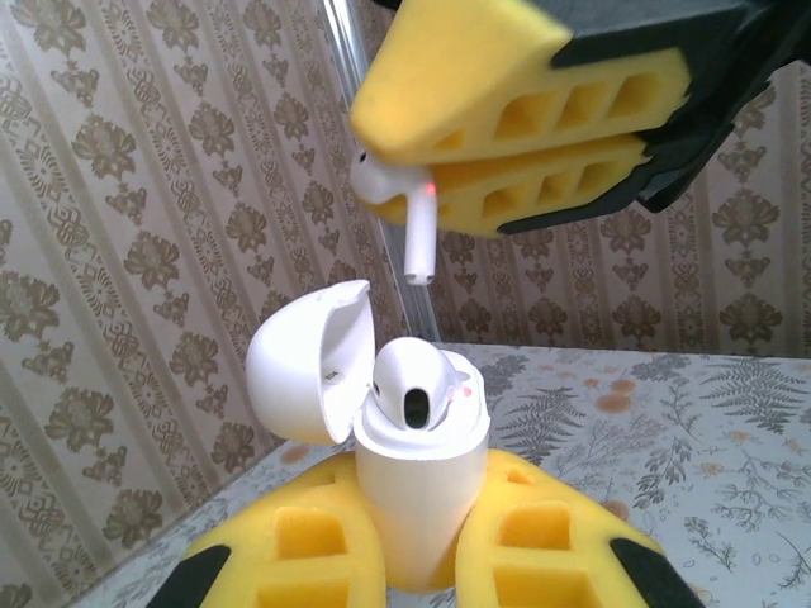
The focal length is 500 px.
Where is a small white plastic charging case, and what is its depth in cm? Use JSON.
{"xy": [311, 355], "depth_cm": 6.6}
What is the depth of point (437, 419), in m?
0.068
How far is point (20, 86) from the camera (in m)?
0.502
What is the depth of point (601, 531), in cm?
6.3
